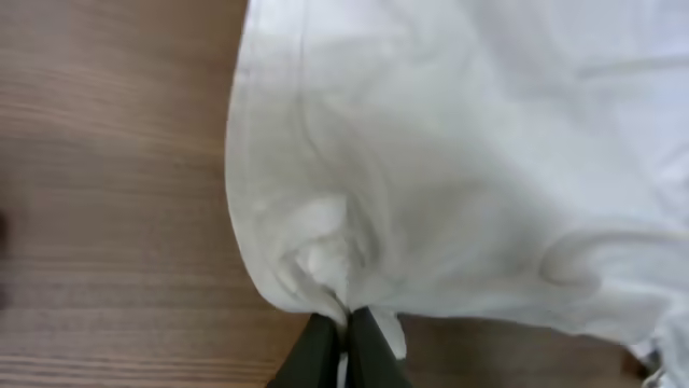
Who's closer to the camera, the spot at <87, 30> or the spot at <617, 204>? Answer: The spot at <87, 30>
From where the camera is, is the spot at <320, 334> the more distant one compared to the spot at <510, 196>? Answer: No
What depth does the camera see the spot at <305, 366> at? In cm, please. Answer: 6 centimeters
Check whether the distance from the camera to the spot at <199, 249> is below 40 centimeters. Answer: Yes
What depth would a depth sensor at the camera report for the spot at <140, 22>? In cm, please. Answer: 17 centimeters
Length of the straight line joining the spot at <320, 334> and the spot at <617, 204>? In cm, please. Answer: 29 centimeters
